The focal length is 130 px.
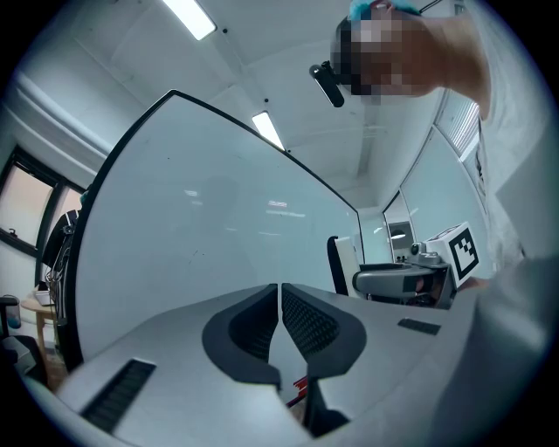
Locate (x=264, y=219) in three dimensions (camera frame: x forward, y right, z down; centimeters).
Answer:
(33.8, -4.0, -0.8)

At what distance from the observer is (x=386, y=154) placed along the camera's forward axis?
172.7 centimetres

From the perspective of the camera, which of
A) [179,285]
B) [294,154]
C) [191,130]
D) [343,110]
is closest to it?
[179,285]

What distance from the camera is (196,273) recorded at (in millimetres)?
206

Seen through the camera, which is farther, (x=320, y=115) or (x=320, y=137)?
(x=320, y=137)

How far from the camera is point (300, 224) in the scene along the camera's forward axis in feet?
1.406

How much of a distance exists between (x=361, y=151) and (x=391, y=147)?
902mm

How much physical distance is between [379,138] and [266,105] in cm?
202.3

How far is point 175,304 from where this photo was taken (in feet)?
0.554

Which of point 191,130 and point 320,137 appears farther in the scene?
point 320,137

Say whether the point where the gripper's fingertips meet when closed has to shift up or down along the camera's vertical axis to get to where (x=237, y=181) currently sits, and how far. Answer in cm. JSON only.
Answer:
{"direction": "up", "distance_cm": 15.7}

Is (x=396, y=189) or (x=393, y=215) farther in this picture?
(x=393, y=215)

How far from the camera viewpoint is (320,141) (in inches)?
84.52

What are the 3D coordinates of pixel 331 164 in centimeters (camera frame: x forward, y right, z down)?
(263.9, 113.6, -127.8)

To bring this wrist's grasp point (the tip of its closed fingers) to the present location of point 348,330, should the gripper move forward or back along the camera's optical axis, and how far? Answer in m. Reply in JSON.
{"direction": "back", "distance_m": 0.063}

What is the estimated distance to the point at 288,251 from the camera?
367mm

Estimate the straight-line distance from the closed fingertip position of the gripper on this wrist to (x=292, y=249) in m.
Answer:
0.270

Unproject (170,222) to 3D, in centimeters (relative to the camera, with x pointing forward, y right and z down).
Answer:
(19.7, -19.4, -0.1)

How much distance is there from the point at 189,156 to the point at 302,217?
36.9 centimetres

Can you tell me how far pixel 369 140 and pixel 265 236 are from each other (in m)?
2.989

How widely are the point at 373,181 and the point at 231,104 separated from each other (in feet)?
10.102

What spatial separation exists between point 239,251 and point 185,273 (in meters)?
0.115

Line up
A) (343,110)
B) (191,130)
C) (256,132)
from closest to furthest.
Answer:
(191,130)
(256,132)
(343,110)

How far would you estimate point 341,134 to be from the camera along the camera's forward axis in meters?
1.959

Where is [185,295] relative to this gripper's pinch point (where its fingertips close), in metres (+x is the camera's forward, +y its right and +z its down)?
(0.074, -0.172, 0.074)

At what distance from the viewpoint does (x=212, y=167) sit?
0.895 ft

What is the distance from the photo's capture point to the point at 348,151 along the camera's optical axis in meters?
2.264
